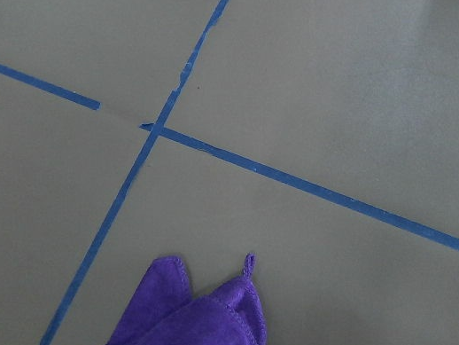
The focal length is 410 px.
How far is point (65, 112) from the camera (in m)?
0.440
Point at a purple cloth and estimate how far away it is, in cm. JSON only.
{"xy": [166, 327], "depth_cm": 33.2}
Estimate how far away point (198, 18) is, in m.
0.457
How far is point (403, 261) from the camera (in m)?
0.360
